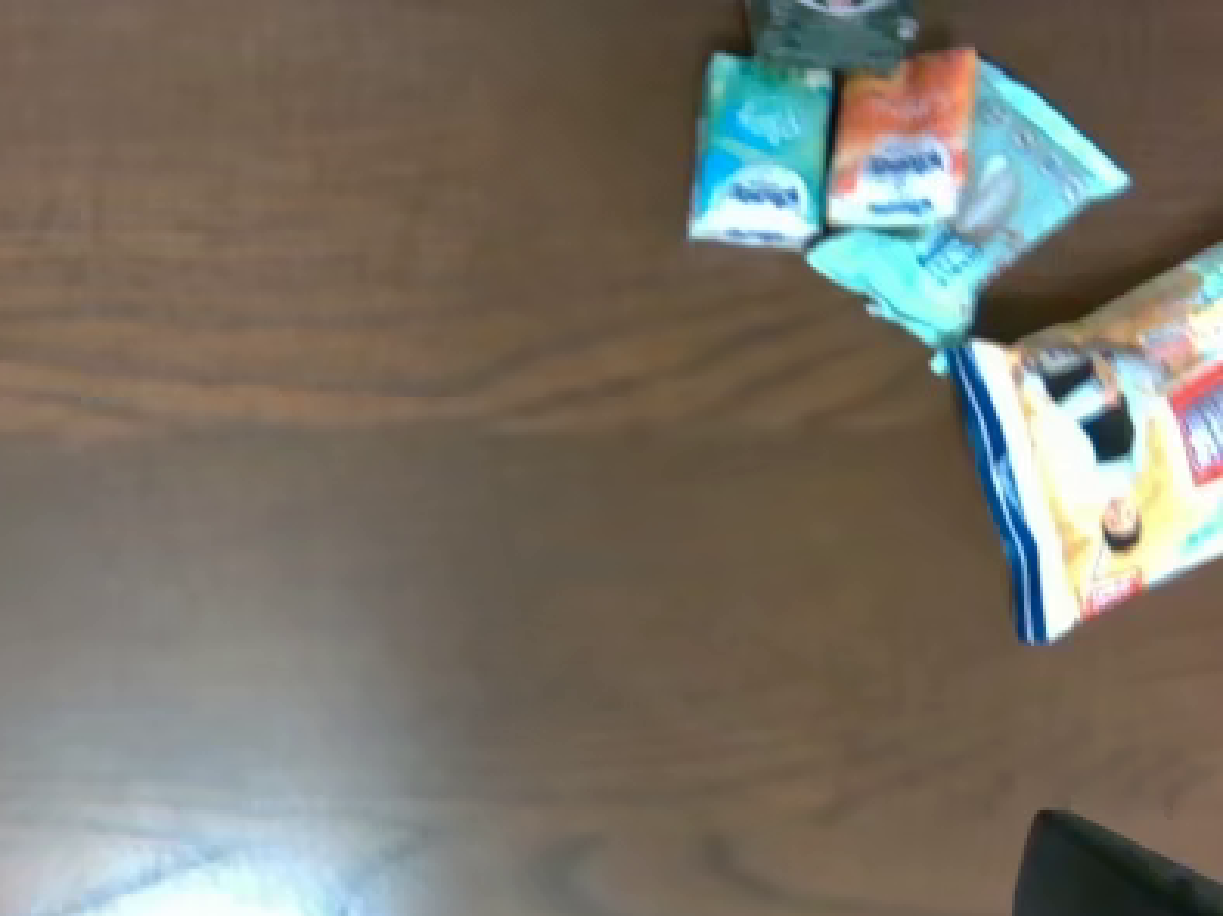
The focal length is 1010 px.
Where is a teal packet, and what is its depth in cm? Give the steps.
Position in the image: (1041, 169)
Endpoints: (881, 315), (1064, 116)
Apparent span = sqrt((1064 - 881)^2 + (315 - 116)^2) = 270 px
True span: about 11.9 cm
Distance from the camera = focal length * true span / apparent span = 1010 * 11.9 / 270 = 44.5 cm
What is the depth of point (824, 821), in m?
0.458
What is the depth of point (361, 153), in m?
0.451
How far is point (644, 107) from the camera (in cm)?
45.6
